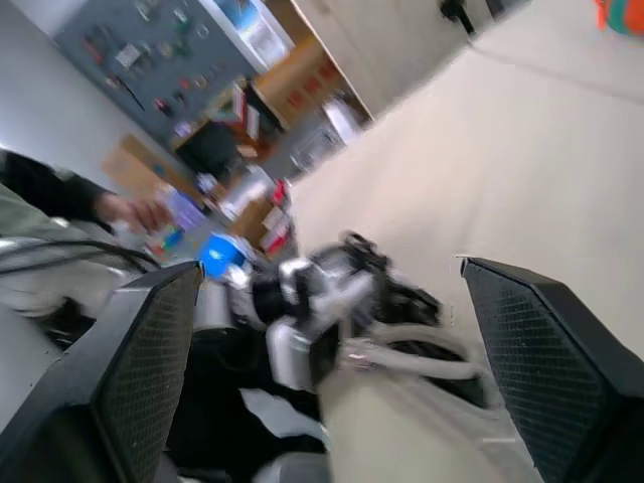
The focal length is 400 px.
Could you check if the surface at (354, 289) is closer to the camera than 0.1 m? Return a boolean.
False

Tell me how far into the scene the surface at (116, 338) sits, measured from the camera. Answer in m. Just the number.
0.064

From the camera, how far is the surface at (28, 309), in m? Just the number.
0.280

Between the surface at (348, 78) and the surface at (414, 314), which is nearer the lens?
surface at (414, 314)

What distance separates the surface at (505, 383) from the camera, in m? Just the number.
0.084

